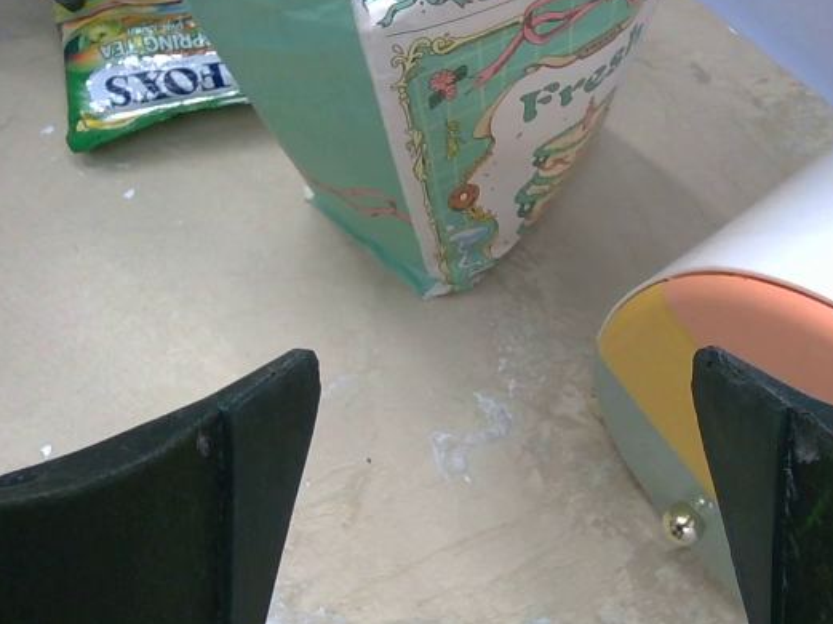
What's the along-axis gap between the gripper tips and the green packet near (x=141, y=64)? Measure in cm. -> 29.5 cm
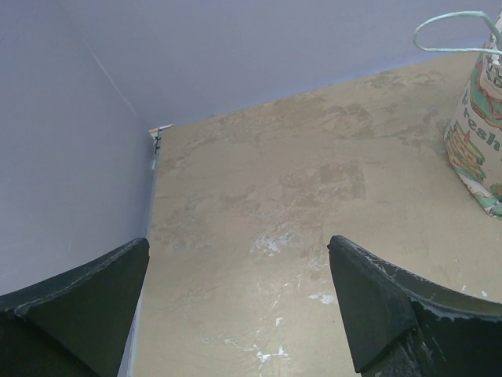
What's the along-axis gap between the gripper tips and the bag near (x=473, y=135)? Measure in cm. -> 22.0 cm
